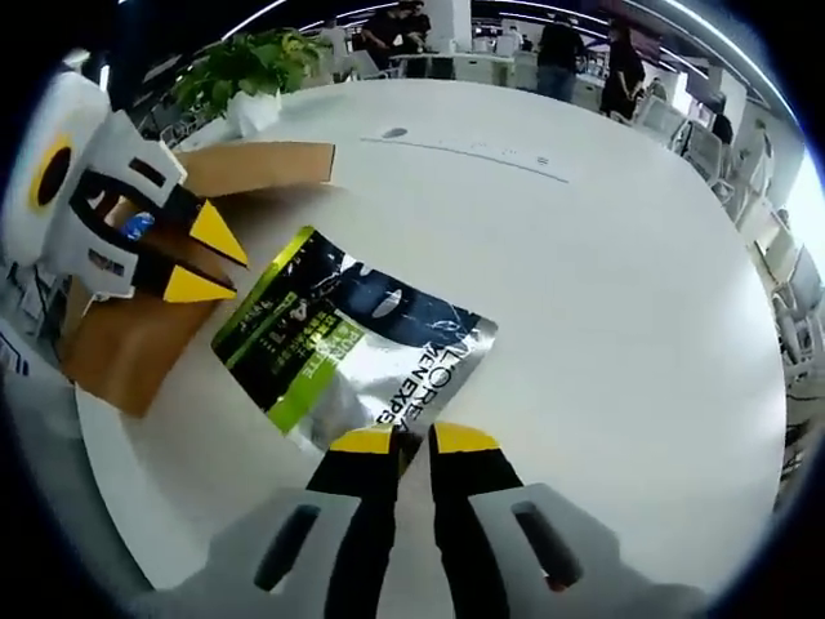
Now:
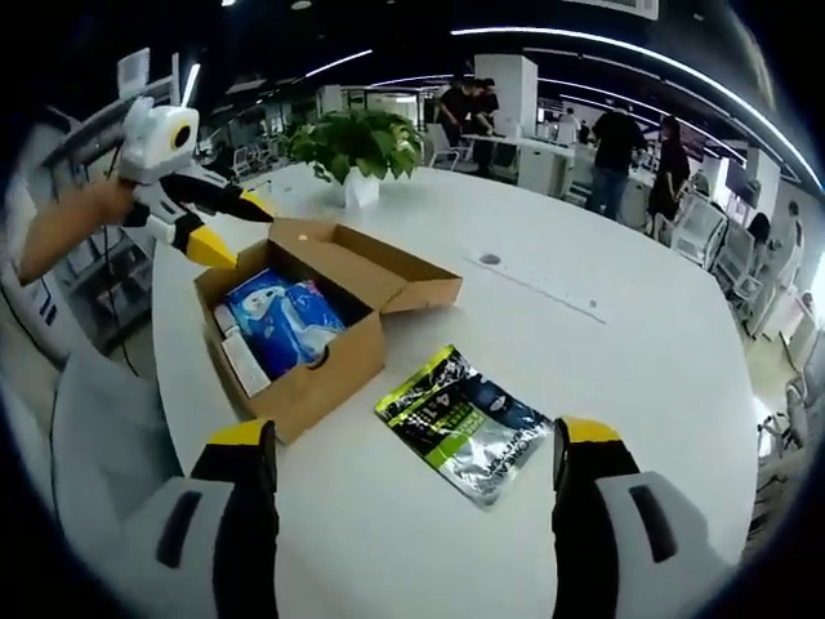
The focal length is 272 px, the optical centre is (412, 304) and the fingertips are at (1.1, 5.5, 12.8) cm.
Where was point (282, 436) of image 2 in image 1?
[123, 405]
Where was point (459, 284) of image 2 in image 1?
[331, 154]
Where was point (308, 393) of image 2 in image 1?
[122, 339]
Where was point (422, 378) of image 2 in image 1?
[268, 285]
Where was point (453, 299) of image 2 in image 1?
[325, 175]
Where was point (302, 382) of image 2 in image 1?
[110, 324]
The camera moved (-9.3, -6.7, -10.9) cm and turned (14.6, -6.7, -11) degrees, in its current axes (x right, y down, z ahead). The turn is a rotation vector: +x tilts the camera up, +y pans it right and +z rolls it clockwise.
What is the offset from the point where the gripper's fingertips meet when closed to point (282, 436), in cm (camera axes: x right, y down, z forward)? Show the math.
Match in image 1: (123, 405)
Lens distortion: too large to triangulate
Depth ≈ 22.4 cm
Right of the camera ≈ -12.8 cm
Down from the camera ≈ 13.0 cm
Offset = (right, down, depth) - fingertips = (-12.8, 13.0, 22.4) - (1.1, 5.5, 12.8) = (-13.9, 7.5, 9.6) cm
Is that point where the fingertips would close? no
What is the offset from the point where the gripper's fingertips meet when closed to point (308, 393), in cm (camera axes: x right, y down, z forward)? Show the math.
Match in image 1: (122, 339)
Lens distortion: too large to triangulate
Depth ≈ 23.1 cm
Right of the camera ≈ -9.7 cm
Down from the camera ≈ 8.3 cm
Offset = (right, down, depth) - fingertips = (-9.7, 8.3, 23.1) - (1.1, 5.5, 12.8) = (-10.8, 2.8, 10.3) cm
Is that point where the fingertips would close? no
